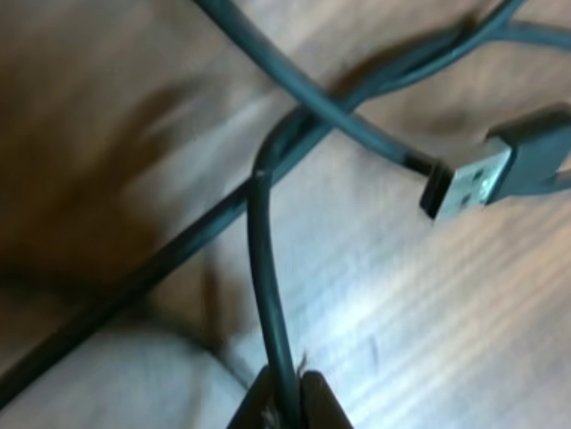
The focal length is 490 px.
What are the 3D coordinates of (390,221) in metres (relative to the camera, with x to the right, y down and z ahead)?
(0.024, 0.002, 0.111)

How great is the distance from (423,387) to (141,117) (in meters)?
0.104

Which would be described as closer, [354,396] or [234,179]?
[234,179]

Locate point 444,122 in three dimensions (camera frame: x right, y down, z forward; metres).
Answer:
(0.035, -0.020, 0.107)

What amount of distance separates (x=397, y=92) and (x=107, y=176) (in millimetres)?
59

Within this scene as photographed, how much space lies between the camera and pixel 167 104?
0.085 meters

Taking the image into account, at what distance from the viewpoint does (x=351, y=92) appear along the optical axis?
9.5cm

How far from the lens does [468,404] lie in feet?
0.475

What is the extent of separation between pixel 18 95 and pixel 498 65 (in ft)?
0.314

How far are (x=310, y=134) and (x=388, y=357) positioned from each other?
0.213ft

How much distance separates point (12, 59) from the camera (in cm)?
7.4

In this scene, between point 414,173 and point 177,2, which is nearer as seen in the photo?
point 177,2

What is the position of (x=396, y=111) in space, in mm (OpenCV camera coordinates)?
(23, -22, 102)

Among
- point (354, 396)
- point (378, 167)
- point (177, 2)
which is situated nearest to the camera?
point (177, 2)

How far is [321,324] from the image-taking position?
0.113 metres

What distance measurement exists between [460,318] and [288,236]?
0.060 meters

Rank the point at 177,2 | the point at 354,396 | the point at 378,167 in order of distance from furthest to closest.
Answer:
the point at 354,396, the point at 378,167, the point at 177,2

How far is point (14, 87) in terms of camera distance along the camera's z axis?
0.248 ft

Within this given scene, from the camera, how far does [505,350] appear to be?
0.143 metres

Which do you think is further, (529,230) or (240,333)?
(529,230)

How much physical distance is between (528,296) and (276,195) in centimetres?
8.7

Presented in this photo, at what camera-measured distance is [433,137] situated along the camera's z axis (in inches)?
4.23

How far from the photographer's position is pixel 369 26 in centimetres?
9.4
